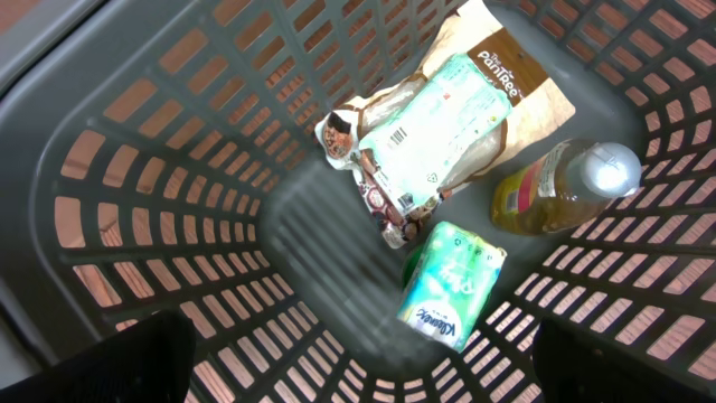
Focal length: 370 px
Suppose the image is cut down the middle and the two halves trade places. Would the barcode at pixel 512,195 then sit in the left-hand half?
Yes

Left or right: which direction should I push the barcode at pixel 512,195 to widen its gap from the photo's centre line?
Right

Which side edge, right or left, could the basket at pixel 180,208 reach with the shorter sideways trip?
Left

